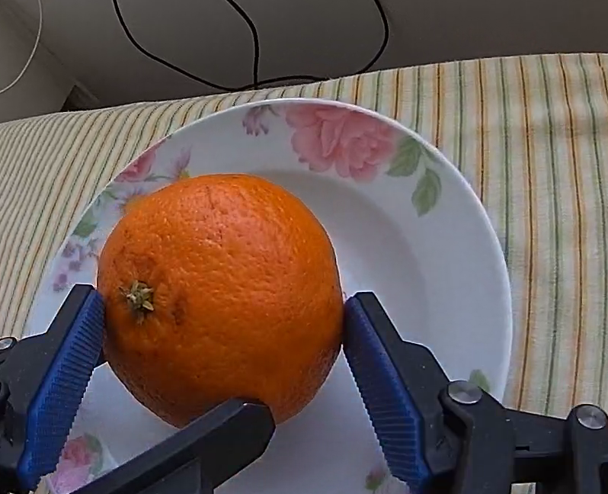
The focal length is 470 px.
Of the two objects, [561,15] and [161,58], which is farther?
[161,58]

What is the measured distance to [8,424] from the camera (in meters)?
0.064

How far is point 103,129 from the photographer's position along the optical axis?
10.33 inches

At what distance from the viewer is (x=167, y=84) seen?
0.476 metres

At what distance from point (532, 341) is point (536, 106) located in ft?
0.301

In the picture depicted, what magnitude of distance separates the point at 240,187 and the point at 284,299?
30 mm

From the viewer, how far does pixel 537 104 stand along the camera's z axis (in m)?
0.168

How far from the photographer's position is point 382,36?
37.9 cm

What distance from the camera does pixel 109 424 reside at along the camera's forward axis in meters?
0.158

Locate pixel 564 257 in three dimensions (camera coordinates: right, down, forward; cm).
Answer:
(9.0, 0.7, 14.4)

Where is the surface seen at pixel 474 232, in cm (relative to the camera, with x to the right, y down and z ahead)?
(5.0, -0.3, 13.0)

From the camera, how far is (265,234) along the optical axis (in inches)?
4.20

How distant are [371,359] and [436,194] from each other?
6.2 centimetres

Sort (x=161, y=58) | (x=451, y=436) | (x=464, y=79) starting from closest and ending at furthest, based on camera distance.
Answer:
(x=451, y=436), (x=464, y=79), (x=161, y=58)

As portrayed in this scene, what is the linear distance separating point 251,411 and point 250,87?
1.325ft

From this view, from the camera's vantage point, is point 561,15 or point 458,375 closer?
point 458,375

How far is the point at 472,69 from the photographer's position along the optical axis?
0.186 meters
